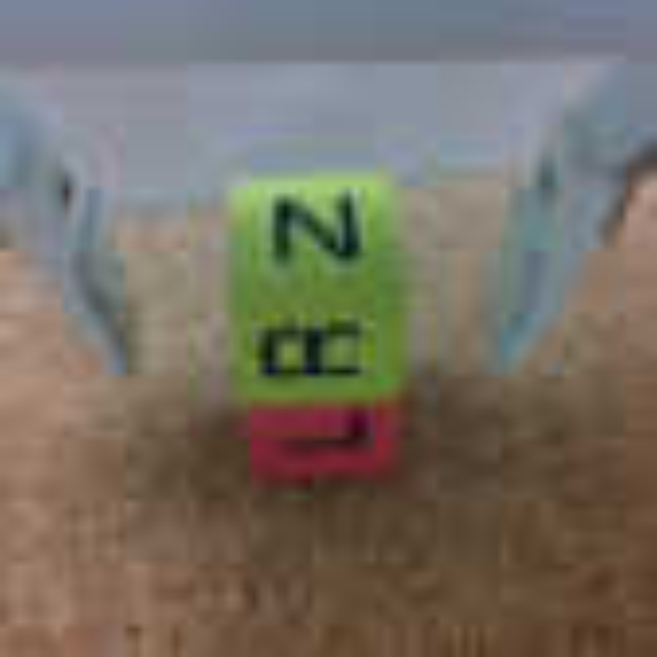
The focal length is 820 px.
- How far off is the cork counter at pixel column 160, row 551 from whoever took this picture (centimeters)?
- 19.0 cm
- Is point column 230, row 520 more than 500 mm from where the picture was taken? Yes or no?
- no
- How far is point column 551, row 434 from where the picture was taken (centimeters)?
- 21.3 cm
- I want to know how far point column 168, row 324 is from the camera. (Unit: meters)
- 0.243 m
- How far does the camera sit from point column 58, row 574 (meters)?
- 0.185 m
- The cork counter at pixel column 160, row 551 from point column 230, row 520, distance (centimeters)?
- 1.7 cm
